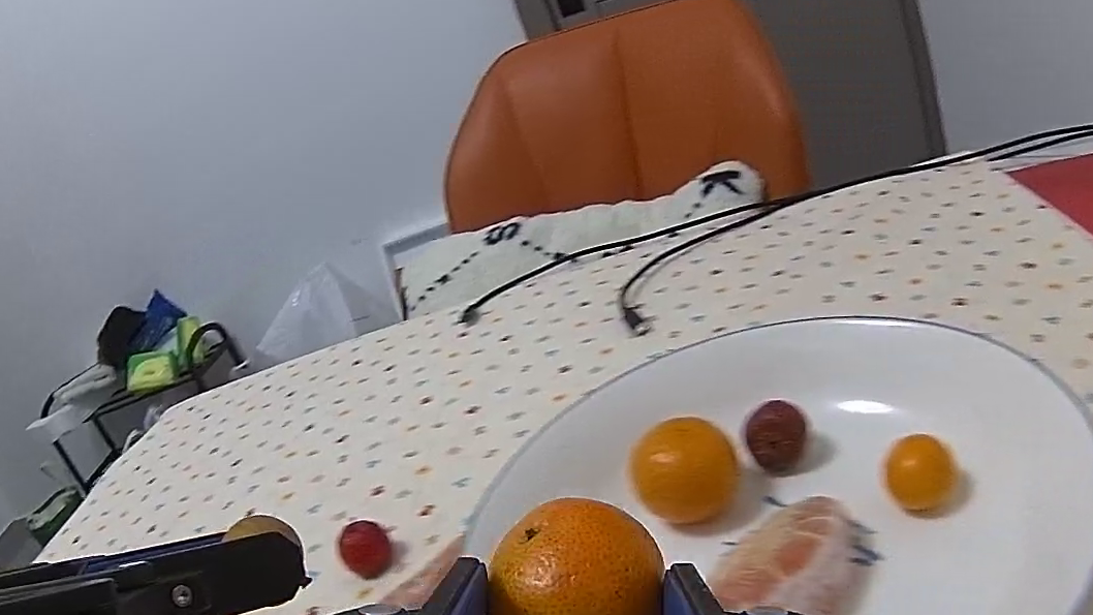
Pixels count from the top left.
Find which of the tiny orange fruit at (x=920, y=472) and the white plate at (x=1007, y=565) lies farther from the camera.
The tiny orange fruit
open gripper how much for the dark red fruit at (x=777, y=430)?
Approx. 1.0 inches
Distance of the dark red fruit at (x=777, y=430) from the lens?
Approx. 10.9 inches
